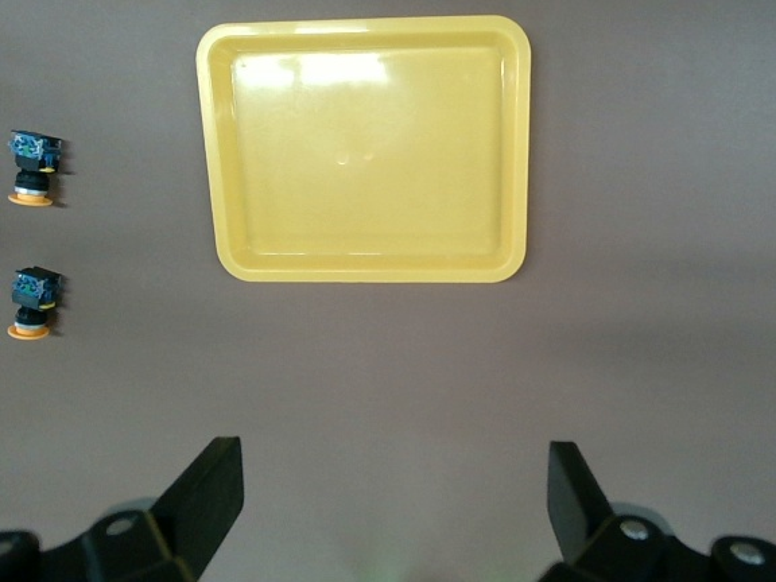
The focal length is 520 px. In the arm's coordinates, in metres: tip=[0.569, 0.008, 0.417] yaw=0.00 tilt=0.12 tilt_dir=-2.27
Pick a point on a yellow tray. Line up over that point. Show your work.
Yellow tray: at (364, 152)
Going straight down, the gripper lands at: (450, 236)
Offset right in the image ≈ -0.091 m
Offset up in the image ≈ 0.091 m
Image right, in the arm's axes = (cos(yaw), sin(yaw)) = (cos(0.00), sin(0.00)) = (1.000, 0.000)
Image up, in the arm's axes = (-sin(yaw), cos(yaw)) = (0.000, 1.000)
Move = offset right * image right + offset up * image up = -0.091 * (1.000, 0.000) + 0.091 * (0.000, 1.000) = (-0.091, 0.091) m
Target = tip + move = (0.569, 0.008) + (-0.091, 0.091) = (0.478, 0.099) m
Length of the move = sqrt((-0.091)^2 + 0.091^2) = 0.129 m
Lined up already (within 0.02 m)? 0.129 >= 0.02, so no
